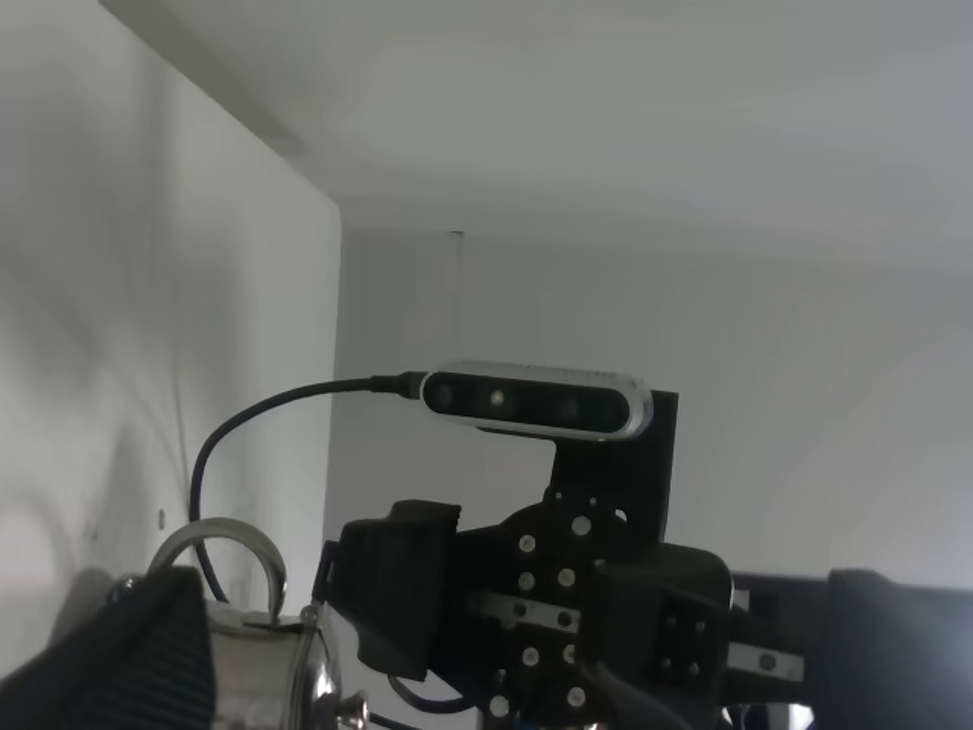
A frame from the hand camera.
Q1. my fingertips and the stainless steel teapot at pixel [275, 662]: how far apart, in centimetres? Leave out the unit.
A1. 25.6

